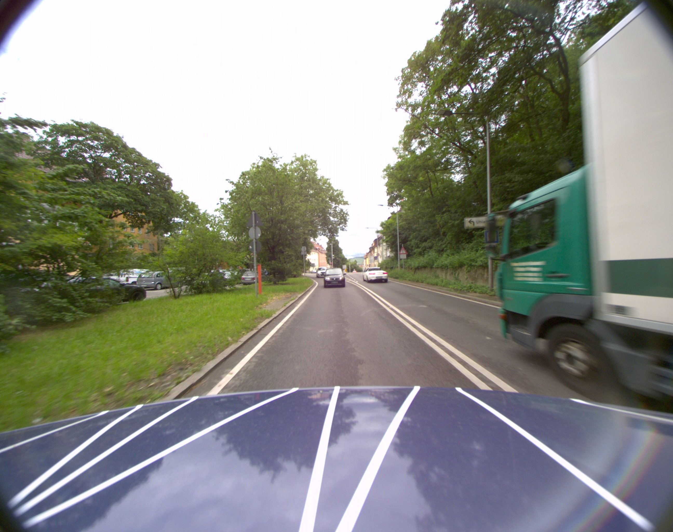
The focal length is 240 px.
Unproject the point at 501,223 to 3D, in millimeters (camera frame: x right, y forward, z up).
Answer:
(8446, 12183, 2329)

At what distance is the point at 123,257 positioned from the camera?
31.0 feet

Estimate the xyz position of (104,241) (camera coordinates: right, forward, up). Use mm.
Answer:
(-8350, 8457, 961)

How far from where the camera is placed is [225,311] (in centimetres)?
804

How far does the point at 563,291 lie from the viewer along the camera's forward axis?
2690mm

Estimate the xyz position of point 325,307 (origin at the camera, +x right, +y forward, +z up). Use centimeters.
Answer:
(-50, 966, -159)

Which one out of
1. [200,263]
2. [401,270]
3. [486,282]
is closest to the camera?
[486,282]

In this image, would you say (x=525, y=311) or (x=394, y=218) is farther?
(x=394, y=218)

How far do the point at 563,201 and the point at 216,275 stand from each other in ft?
44.0

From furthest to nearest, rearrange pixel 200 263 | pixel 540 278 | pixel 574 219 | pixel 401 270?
pixel 401 270, pixel 200 263, pixel 540 278, pixel 574 219

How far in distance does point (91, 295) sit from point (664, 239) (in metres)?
13.0

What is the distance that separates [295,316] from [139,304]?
837 centimetres

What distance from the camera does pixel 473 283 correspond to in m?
12.9

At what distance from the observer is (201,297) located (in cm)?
1141

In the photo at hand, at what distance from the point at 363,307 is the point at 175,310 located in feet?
22.4

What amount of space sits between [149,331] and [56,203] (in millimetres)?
4877

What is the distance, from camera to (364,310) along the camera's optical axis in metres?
8.73

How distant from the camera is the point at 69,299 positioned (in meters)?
6.65

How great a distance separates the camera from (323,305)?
1008 cm

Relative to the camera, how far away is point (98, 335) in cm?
562

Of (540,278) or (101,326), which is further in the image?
(540,278)

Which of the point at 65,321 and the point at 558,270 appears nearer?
the point at 558,270

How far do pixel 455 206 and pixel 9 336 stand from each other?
64.1 feet
